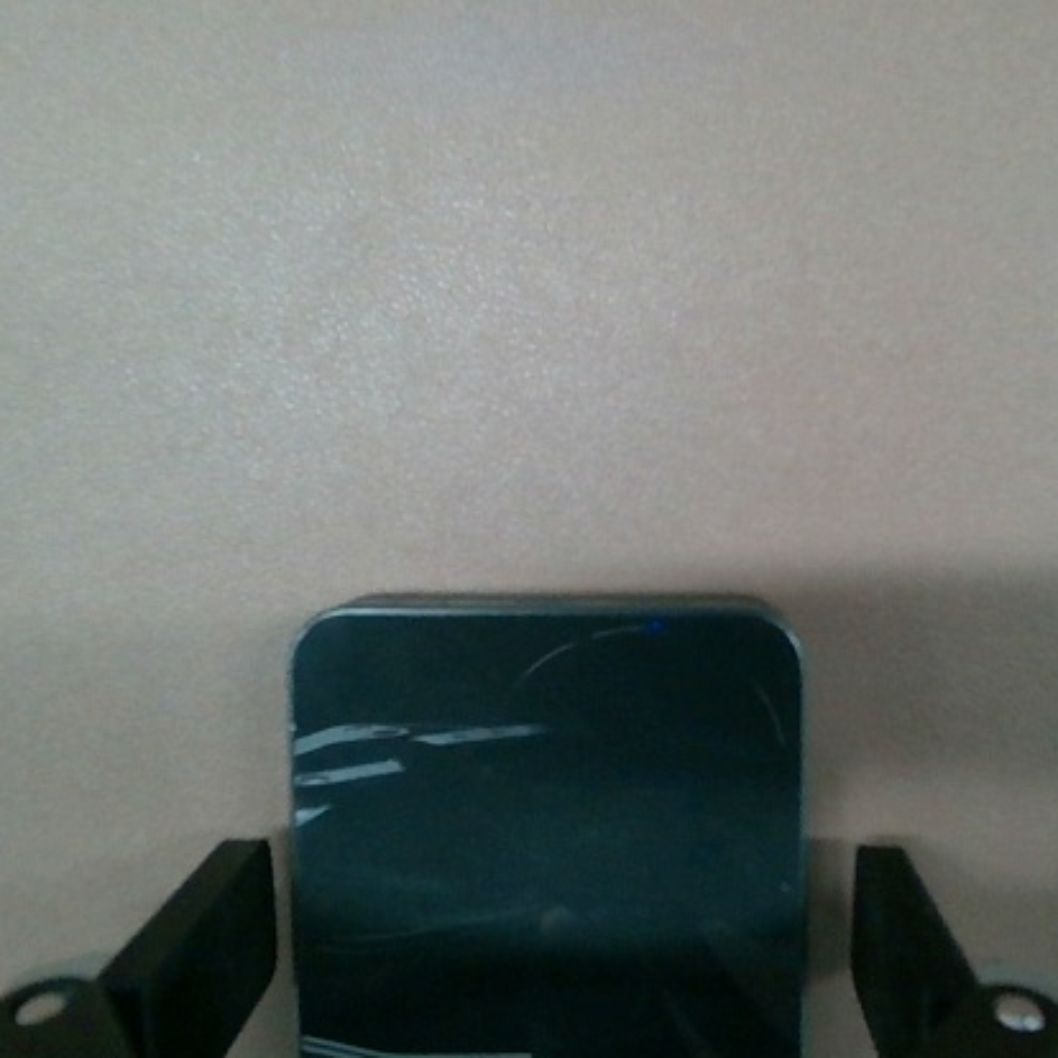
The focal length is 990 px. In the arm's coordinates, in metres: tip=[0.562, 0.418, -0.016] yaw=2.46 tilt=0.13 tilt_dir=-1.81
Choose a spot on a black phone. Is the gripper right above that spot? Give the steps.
Black phone: at (545, 839)
Going straight down, the gripper lands at: (572, 869)
Gap right in the image ≈ -0.001 m
Gap up in the image ≈ 0.013 m
Image right, in the arm's axes = (cos(yaw), sin(yaw)) = (cos(2.46), sin(2.46)) = (-0.777, 0.630)
Image up, in the arm's axes = (-sin(yaw), cos(yaw)) = (-0.630, -0.777)
Move = gap right * image right + gap up * image up = -0.001 * (-0.777, 0.630) + 0.013 * (-0.630, -0.777) = (-0.007, -0.011) m
New position = tip + move = (0.562, 0.418) + (-0.007, -0.011) = (0.555, 0.407) m
Length of the move = sqrt((-0.007)^2 + (-0.011)^2) = 0.013 m
Lined up (within 0.02 m)? 0.013 < 0.02, so yes
